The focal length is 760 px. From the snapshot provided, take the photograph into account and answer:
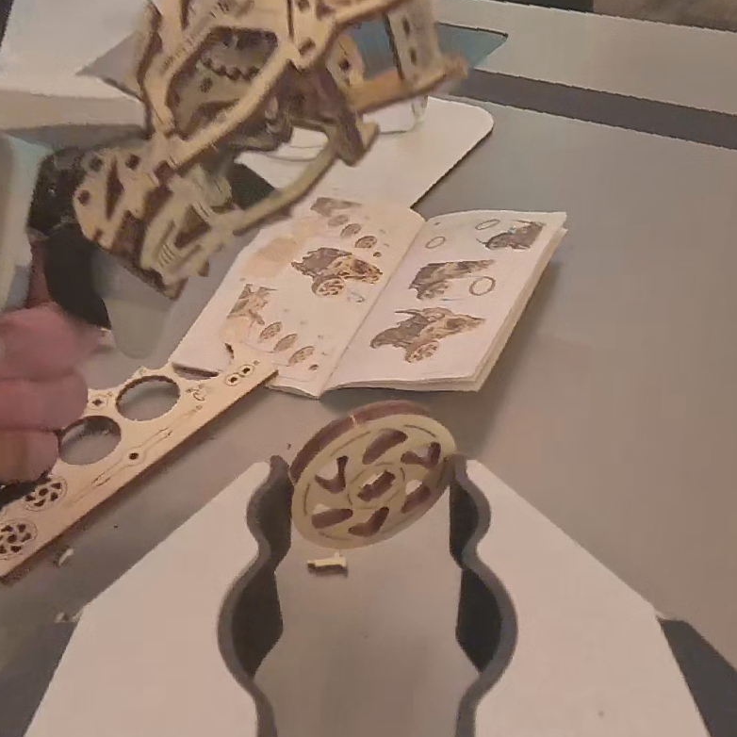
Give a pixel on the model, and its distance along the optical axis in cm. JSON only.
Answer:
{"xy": [238, 94], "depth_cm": 21.9}

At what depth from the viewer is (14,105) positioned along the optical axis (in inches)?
8.19

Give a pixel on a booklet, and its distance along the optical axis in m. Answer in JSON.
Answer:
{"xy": [375, 290], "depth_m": 0.447}

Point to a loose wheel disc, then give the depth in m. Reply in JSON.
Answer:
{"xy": [370, 482], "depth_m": 0.132}

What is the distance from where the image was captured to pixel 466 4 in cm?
78.0

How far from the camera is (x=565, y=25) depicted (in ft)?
2.37

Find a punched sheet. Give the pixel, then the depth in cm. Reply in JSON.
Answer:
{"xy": [91, 466], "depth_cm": 35.4}

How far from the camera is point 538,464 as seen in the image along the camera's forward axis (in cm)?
34.3

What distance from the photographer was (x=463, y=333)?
1.228 feet

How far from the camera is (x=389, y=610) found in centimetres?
28.7
